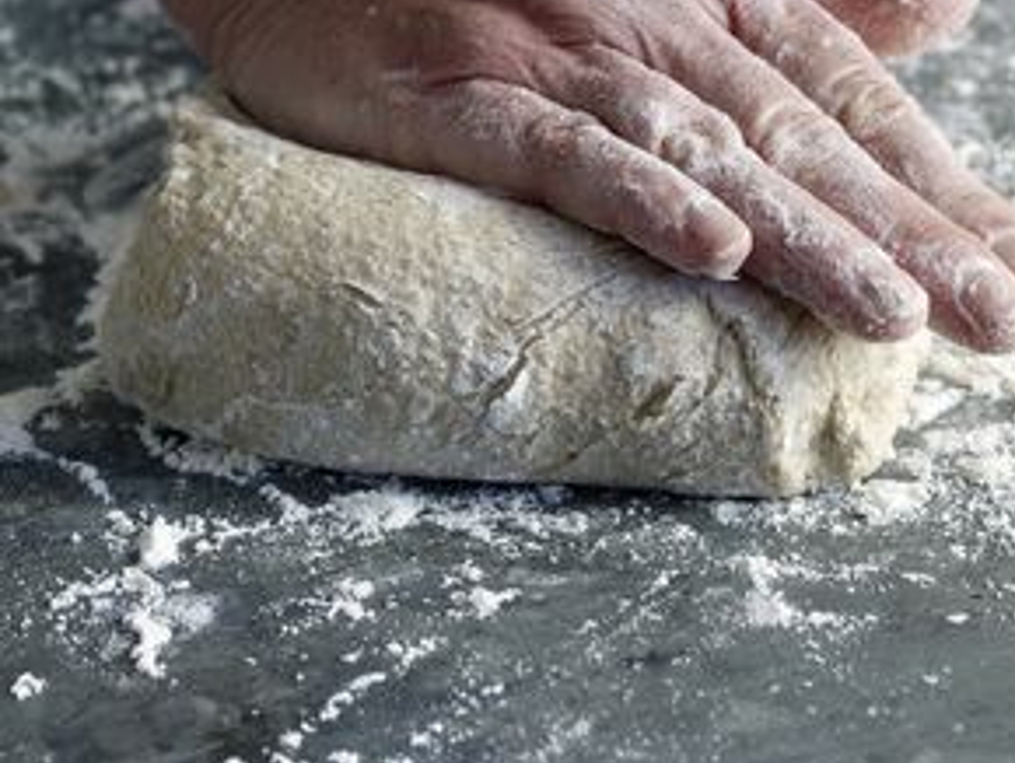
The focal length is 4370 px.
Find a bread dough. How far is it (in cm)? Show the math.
Pixel: (463, 337)
Edge pixels: (113, 267), (897, 421)
Apparent size = √((897 − 113)² + (421 − 267)²) = 799 px
Actual size ≈ 17.0 cm
Distance = focal length × actual size / apparent size = 4370 × 17.0 / 799 = 93.0 cm
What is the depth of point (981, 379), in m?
0.97
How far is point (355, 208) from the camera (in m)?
0.94
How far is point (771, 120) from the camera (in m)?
0.94
